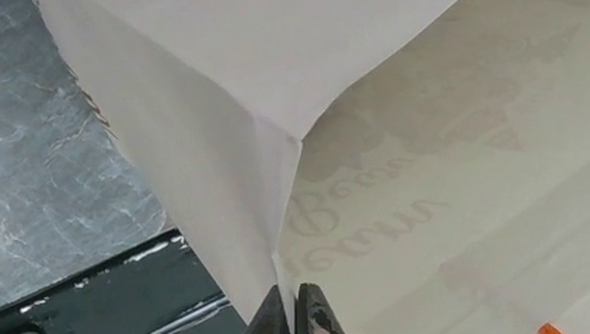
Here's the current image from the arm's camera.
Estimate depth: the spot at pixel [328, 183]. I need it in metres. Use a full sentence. The spot at pixel [328, 183] appears at a camera distance of 0.230 metres.
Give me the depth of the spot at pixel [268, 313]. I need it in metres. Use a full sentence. Seen from the camera, the spot at pixel [268, 313] lies at a depth of 0.114 metres.
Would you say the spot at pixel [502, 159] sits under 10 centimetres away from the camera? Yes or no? no
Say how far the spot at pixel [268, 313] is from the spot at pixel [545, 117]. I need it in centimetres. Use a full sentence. The distance separating the spot at pixel [268, 313] and the spot at pixel [545, 117] is roughly 15.9 centimetres.
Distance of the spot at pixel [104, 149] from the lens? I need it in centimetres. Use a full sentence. The spot at pixel [104, 149] lies at roughly 36.0 centimetres from the camera.
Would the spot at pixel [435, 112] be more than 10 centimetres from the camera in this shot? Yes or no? yes
